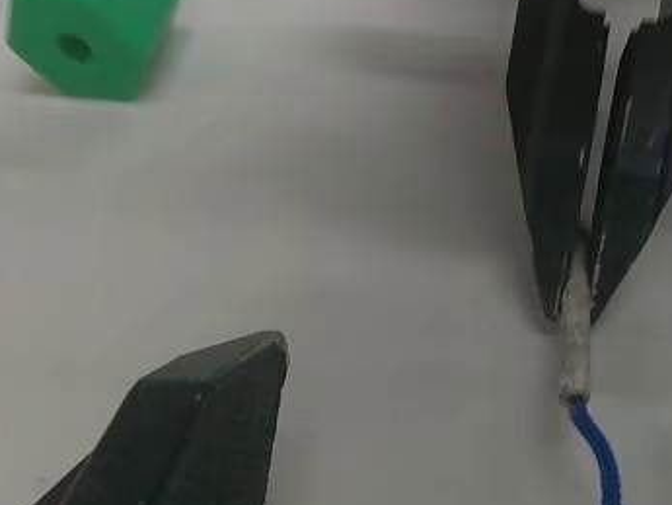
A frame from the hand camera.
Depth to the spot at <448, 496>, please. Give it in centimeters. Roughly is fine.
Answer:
12 cm.
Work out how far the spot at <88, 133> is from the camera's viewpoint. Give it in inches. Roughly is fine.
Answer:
8 in.
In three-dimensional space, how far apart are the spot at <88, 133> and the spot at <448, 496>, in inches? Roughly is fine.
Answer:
5 in.
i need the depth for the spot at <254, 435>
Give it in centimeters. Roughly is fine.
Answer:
9 cm.
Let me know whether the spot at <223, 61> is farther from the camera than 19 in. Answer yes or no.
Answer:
No.
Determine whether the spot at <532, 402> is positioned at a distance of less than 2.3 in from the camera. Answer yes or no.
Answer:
No.
